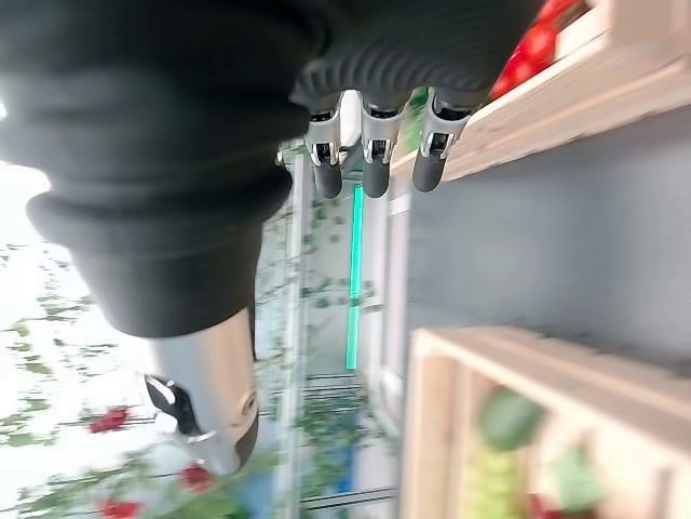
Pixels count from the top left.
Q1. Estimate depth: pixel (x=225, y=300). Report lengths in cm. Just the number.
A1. 6.4

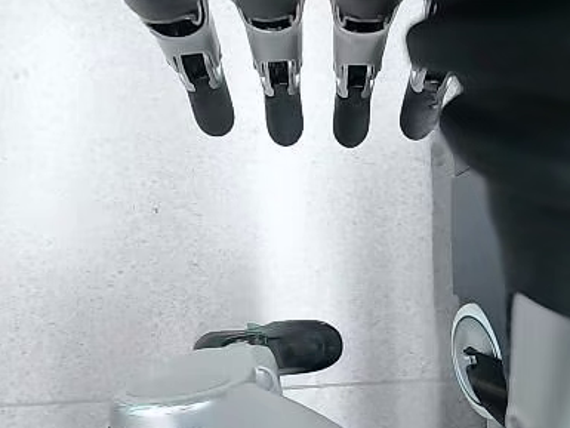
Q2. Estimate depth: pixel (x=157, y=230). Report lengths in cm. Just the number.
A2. 72.0

